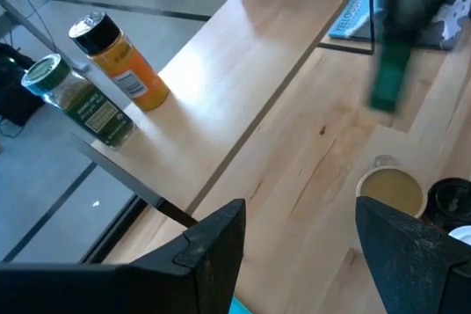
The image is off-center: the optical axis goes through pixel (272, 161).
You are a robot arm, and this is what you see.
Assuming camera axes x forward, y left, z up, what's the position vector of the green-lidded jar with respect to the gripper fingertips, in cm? (16.1, 22.1, 9.6)
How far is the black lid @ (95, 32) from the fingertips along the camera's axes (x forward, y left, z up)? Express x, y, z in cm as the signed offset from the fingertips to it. (17.8, 19.0, 15.0)
